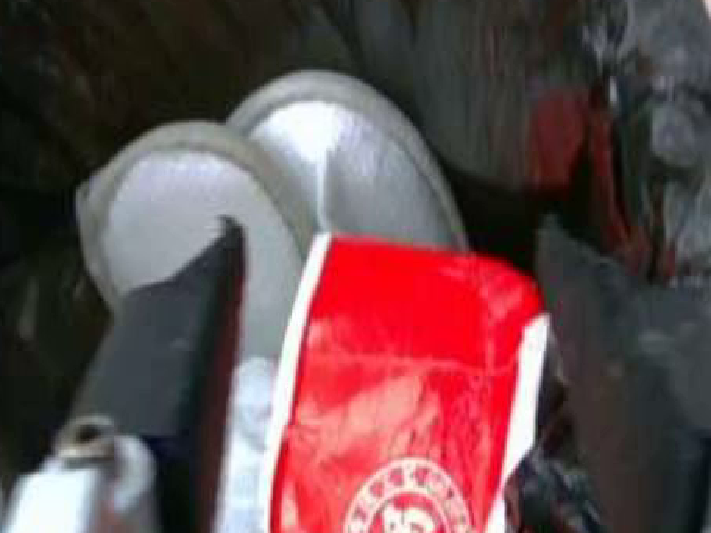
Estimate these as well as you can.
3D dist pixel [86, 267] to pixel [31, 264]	20 mm
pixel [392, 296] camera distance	240 mm
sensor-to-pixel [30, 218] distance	272 mm
